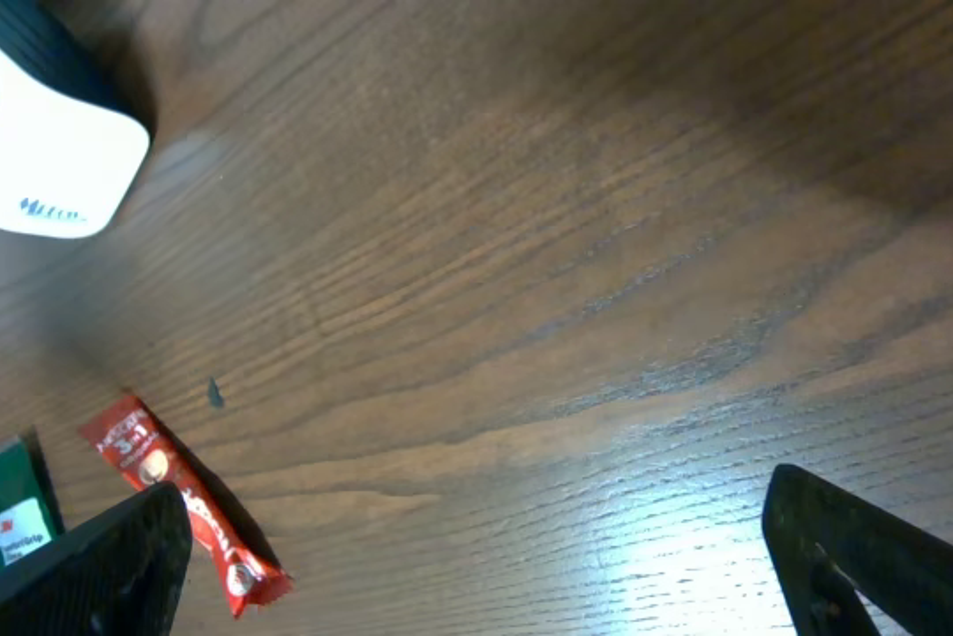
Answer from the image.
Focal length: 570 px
Operator: L/R offset to the packet at pixel (129, 439) from the tips, in cm? Roughly is fine.
Robot: left by 19 cm
Operator: L/R offset to the white barcode scanner from the tips, in cm? Roughly is fine.
Robot: left by 21 cm
Operator: Range to the white barcode scanner, in cm? Roughly is fine.
Robot: approximately 27 cm
Operator: I need the approach-axis distance from the fingertips to the packet at pixel (129, 439). In cm, please. Roughly is fine.
Robot: approximately 19 cm
